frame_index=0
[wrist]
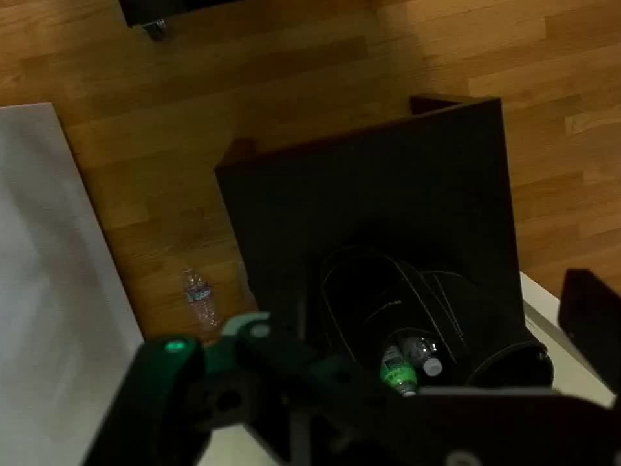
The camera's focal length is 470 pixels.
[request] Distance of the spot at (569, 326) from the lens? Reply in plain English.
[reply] It's 15 centimeters away.
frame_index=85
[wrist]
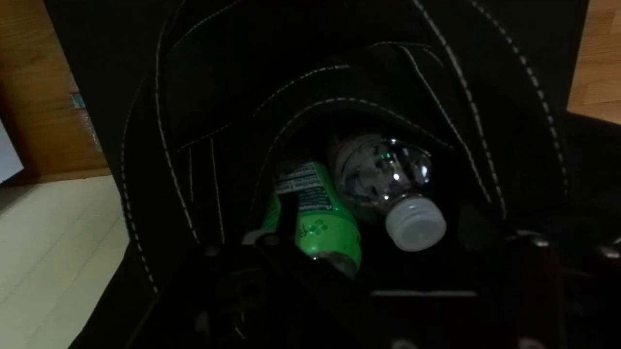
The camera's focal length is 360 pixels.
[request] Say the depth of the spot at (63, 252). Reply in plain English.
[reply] The depth is 57 centimeters.
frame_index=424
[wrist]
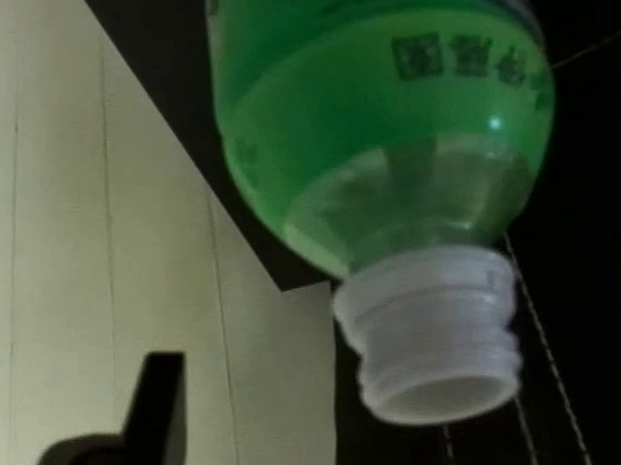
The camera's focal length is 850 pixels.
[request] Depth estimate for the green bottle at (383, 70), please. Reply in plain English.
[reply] About 14 centimeters.
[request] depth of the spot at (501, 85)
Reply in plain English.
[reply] Its depth is about 15 centimeters.
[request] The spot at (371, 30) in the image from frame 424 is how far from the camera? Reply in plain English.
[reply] About 14 centimeters from the camera.
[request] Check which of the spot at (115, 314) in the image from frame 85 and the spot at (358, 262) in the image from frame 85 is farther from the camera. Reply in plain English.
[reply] The spot at (115, 314) in the image from frame 85, I'd say.
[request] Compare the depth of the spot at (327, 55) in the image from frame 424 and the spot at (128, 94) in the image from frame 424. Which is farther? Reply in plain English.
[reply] The spot at (128, 94) in the image from frame 424 is further away.
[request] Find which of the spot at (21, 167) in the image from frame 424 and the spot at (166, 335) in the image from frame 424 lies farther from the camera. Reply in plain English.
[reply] That would be the spot at (21, 167) in the image from frame 424.
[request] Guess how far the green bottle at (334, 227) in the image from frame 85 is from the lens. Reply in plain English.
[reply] Roughly 19 centimeters.
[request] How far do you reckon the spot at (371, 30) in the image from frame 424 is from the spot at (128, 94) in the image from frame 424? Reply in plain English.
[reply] I get 58 centimeters.
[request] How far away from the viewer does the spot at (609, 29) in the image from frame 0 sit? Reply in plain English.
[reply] The depth is 126 centimeters.
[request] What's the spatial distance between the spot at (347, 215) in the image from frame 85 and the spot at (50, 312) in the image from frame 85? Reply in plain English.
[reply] It's about 46 centimeters.
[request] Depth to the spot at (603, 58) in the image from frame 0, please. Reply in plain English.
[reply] About 128 centimeters.
